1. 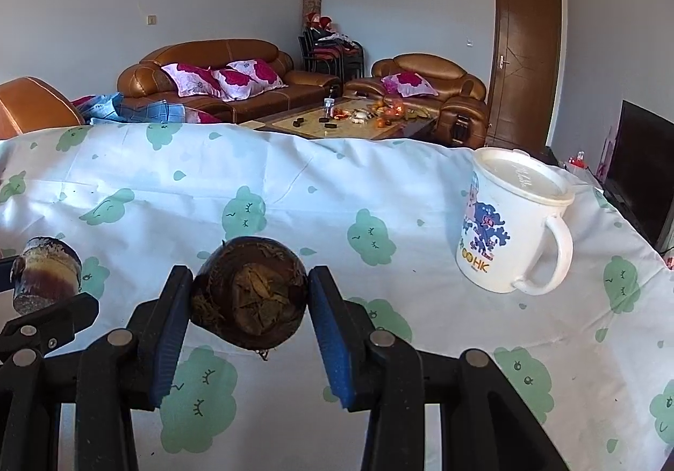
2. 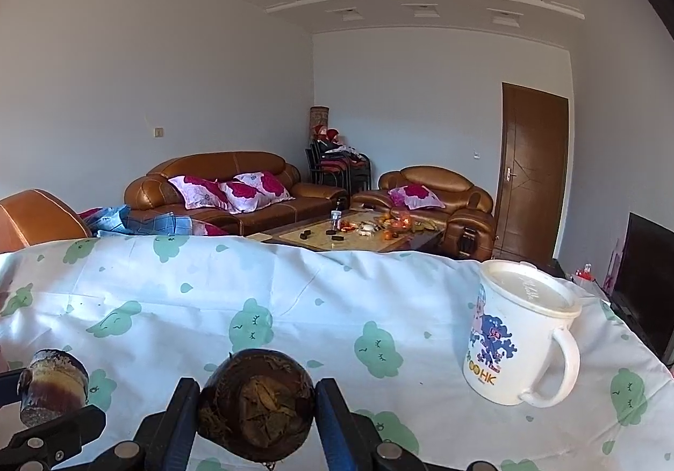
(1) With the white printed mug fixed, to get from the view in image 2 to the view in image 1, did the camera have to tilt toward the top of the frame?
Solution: No
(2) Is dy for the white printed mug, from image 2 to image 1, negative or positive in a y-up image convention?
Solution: Positive
